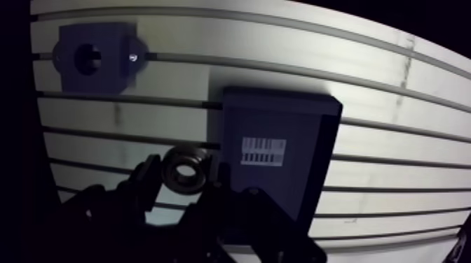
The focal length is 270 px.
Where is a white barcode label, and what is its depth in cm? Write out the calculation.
Position in the image: (262, 149)
Edge pixels: (241, 150), (284, 152)
Apparent size = √((284 − 241)² + (152 − 150)²) = 43 px
Actual size ≈ 5.0 cm
Depth = focal length × actual size ÷ apparent size = 270 × 5.0 ÷ 43 = 31.4 cm
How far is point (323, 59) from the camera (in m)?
0.27
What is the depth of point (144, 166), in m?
0.15
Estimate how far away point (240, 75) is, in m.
0.28
